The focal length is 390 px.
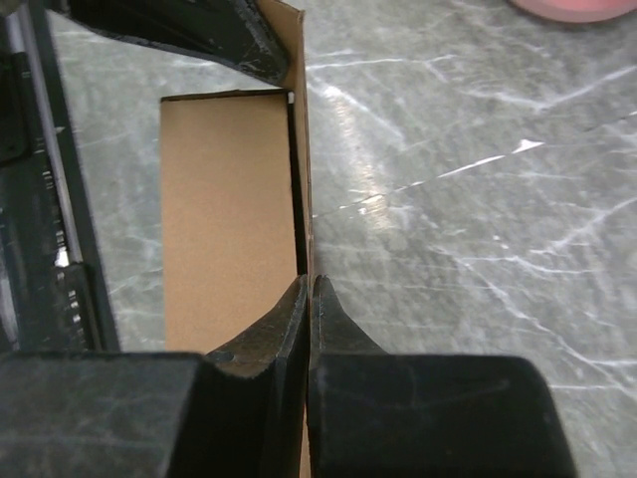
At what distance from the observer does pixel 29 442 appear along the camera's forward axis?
3.0 centimetres

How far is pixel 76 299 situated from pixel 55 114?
0.196m

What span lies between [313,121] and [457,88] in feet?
0.460

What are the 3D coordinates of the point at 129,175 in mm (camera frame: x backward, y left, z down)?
(-387, 196, -61)

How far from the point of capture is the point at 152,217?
380 mm

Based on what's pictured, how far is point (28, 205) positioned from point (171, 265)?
0.320 m

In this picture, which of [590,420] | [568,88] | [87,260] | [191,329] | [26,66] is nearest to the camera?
[191,329]

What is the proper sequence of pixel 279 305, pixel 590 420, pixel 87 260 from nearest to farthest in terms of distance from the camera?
pixel 279 305, pixel 590 420, pixel 87 260

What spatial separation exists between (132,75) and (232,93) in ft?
0.939

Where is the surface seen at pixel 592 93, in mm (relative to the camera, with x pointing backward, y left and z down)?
(-356, -246, -132)

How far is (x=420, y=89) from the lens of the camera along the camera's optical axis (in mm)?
371

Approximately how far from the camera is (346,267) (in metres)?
0.357

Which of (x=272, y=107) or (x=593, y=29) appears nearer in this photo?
(x=272, y=107)

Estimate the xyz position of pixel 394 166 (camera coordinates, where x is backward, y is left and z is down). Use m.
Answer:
(-0.364, -0.064, -0.065)

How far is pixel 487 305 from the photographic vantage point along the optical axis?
0.342 metres

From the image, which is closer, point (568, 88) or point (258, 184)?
point (258, 184)

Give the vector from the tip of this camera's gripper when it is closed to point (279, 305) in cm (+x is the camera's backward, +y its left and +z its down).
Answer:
(3.8, 0.8, 0.1)

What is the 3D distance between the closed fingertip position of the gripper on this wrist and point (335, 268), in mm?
209

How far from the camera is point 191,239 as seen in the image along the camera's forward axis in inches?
6.96

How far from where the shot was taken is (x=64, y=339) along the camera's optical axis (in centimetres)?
37.1

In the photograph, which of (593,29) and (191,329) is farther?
(593,29)

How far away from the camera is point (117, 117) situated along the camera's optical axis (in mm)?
397

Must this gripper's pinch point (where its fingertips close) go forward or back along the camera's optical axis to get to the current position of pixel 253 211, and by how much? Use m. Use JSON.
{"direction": "forward", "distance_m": 0.026}

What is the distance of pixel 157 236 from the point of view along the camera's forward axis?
37.7cm

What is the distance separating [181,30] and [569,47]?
14.53 inches

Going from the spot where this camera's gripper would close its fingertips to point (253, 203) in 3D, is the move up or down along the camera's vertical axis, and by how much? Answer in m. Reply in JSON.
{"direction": "up", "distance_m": 0.033}

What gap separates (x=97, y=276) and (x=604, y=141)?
0.495 m
